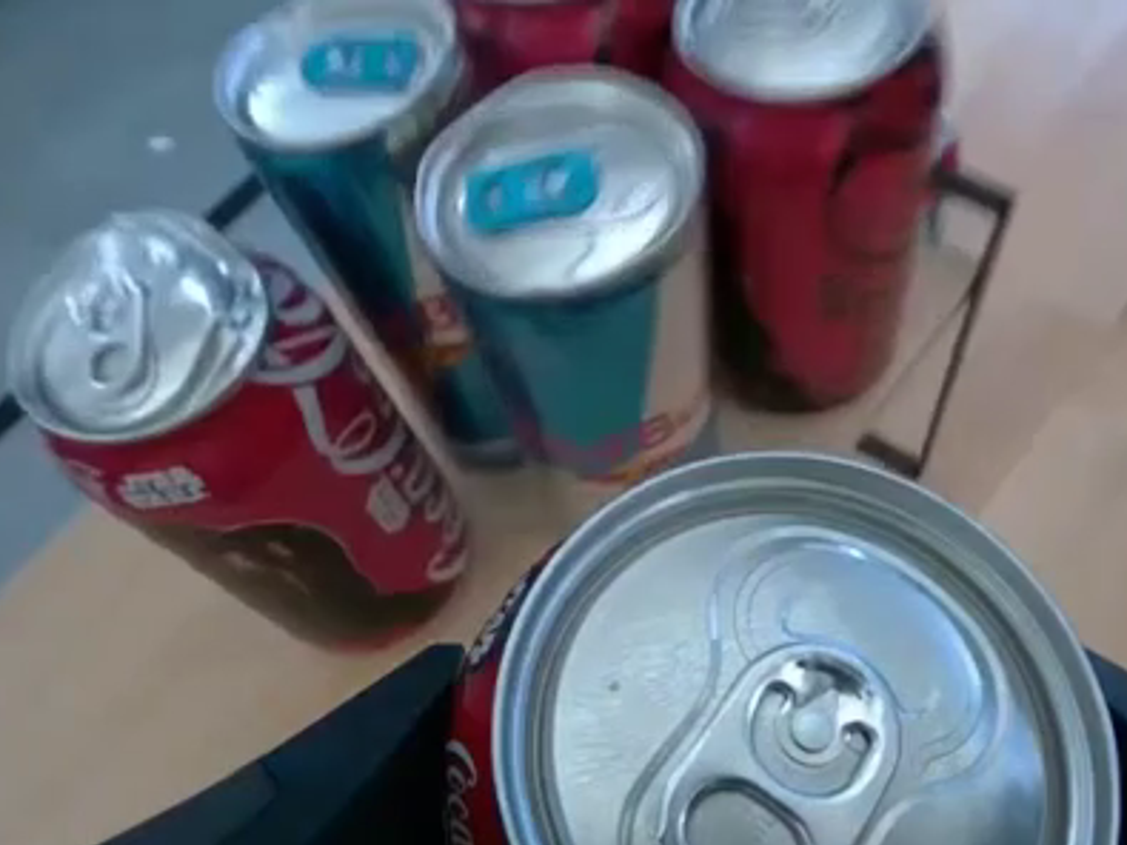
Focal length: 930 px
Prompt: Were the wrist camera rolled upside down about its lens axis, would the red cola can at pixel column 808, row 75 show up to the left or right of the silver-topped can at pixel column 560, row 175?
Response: left

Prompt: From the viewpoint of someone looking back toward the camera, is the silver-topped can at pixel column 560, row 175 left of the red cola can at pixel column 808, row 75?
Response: no

